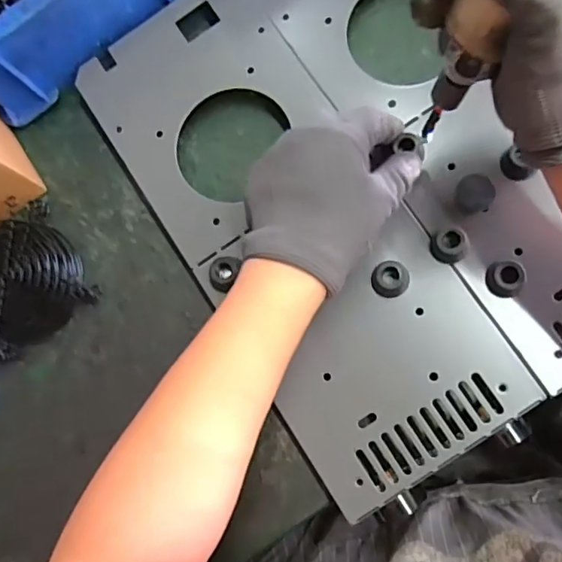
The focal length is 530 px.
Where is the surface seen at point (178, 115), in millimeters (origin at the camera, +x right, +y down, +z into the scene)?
(-75, -122, 413)

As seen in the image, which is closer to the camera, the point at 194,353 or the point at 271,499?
the point at 194,353

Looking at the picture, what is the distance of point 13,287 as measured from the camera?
0.415 metres

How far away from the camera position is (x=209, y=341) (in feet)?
0.972

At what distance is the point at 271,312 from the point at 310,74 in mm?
204

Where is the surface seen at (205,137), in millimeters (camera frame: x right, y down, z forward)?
(-57, -110, 425)

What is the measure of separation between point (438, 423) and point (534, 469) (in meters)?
0.205

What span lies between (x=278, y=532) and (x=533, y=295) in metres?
0.233

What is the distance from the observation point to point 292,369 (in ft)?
1.166

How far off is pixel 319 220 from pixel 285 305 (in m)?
0.050

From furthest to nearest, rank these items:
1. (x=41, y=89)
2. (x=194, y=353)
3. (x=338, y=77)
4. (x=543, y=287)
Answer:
(x=41, y=89) > (x=338, y=77) > (x=543, y=287) > (x=194, y=353)

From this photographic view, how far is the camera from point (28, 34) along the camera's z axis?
39.8 cm

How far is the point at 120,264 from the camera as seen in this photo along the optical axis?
414mm

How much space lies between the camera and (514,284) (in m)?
0.326

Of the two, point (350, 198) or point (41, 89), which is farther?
point (41, 89)

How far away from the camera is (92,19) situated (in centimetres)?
42.0

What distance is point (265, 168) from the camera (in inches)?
12.63

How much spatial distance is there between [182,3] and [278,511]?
384mm

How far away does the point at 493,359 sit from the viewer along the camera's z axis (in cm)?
33.0

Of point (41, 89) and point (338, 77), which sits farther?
point (41, 89)

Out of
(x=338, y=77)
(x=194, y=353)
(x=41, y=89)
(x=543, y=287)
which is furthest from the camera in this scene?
(x=41, y=89)

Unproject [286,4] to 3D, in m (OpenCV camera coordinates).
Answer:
(0.005, -0.205, 0.413)

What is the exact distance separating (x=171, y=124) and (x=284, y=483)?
0.274 m
